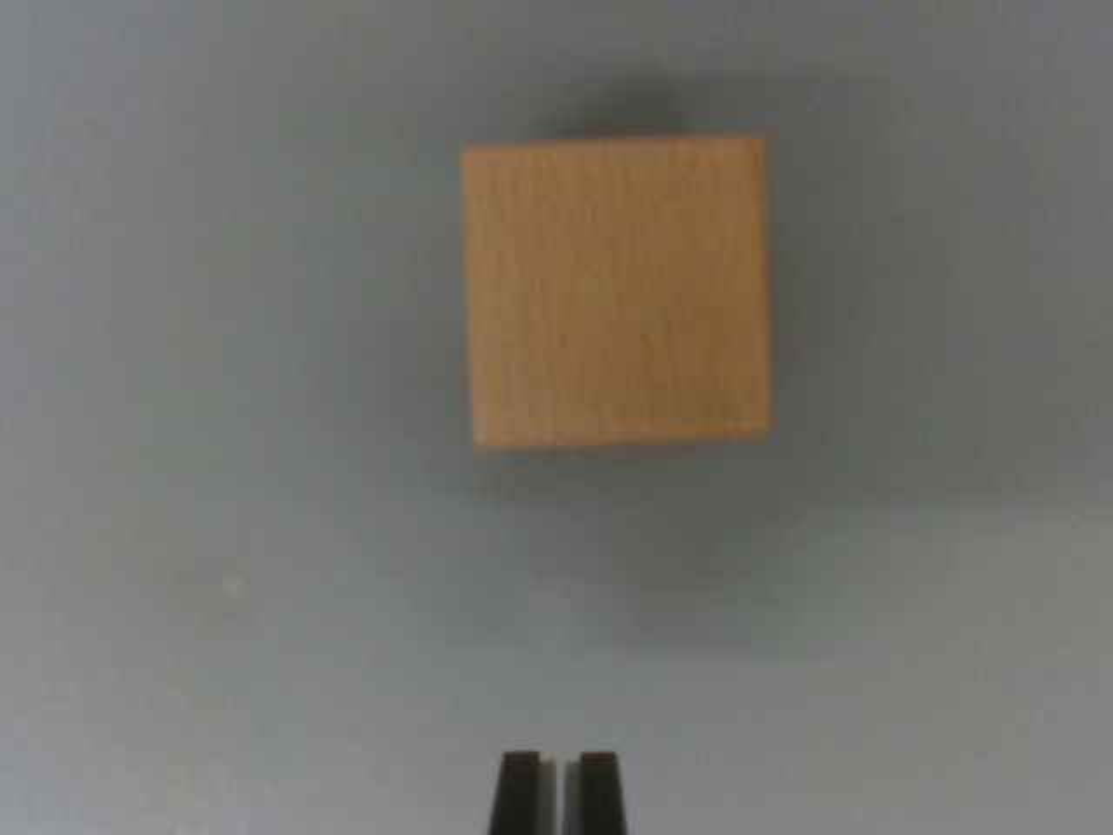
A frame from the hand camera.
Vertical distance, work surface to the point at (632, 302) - 0.044 m.
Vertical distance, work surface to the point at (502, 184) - 0.044 m.
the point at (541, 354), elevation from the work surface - 0.044 m.
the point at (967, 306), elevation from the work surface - 0.000 m.
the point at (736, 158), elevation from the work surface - 0.044 m.
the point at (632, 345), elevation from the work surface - 0.044 m.
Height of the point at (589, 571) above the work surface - 0.000 m.
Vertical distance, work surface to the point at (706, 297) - 0.044 m.
